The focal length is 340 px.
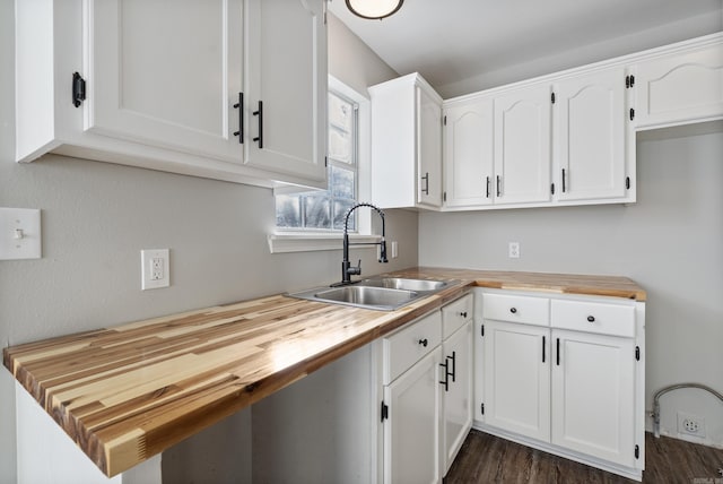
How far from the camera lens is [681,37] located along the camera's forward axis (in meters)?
2.02

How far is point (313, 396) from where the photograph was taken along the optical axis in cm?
115

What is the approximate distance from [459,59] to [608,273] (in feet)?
5.78

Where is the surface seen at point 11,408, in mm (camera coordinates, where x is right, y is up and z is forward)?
(-840, -400, 811)

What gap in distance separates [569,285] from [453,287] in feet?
2.18

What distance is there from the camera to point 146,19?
0.78 m

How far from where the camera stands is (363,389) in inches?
41.8

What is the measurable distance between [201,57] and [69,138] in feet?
1.29

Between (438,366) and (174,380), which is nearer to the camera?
(174,380)

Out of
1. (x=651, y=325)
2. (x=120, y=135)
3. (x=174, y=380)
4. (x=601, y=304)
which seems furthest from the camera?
(x=651, y=325)

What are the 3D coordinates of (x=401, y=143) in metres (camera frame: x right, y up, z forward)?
(0.26, 0.63, 2.15)

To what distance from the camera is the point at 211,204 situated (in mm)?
1248

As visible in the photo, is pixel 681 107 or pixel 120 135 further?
pixel 681 107

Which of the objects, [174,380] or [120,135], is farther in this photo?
[120,135]

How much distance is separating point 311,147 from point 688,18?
2434mm

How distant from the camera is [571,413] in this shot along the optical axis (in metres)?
1.76

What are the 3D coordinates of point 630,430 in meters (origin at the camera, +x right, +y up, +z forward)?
(1.30, -0.91, 1.63)

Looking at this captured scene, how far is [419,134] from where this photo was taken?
2.13 meters

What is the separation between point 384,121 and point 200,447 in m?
1.97

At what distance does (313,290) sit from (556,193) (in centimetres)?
159

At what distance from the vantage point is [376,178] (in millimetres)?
2262

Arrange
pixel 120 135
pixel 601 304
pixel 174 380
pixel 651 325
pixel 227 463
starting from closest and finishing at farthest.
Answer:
pixel 174 380 < pixel 120 135 < pixel 227 463 < pixel 601 304 < pixel 651 325

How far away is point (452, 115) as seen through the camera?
2.41 m
